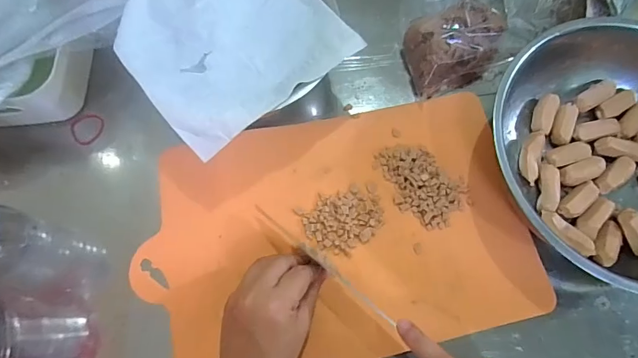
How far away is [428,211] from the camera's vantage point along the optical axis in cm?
40.7

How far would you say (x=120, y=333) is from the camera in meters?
0.567

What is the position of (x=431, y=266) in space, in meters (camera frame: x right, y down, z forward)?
(0.109, 0.084, 0.399)

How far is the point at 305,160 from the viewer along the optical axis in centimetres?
43.3

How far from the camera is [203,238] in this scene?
0.406m

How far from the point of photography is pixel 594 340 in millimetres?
378

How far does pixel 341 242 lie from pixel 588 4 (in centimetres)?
35.9

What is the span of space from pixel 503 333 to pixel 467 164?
0.165 meters

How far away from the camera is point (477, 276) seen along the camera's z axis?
39.1 centimetres

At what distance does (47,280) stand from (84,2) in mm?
297

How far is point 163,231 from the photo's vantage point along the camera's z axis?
0.412 metres

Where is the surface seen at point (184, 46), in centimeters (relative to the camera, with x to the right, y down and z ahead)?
(-12.3, -12.3, 38.9)

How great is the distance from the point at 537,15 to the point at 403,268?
0.303 meters

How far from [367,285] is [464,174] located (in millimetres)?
151

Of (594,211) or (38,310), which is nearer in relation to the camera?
(594,211)

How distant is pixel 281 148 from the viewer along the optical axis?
0.439 m

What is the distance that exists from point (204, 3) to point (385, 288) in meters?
0.325

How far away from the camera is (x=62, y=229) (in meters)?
0.557

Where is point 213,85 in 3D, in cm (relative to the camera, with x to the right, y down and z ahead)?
(-9.3, -8.3, 37.5)

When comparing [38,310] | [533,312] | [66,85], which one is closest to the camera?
[533,312]

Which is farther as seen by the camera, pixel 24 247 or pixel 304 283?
pixel 24 247

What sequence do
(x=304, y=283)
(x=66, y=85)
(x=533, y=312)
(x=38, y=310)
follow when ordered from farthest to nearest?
(x=38, y=310), (x=66, y=85), (x=533, y=312), (x=304, y=283)
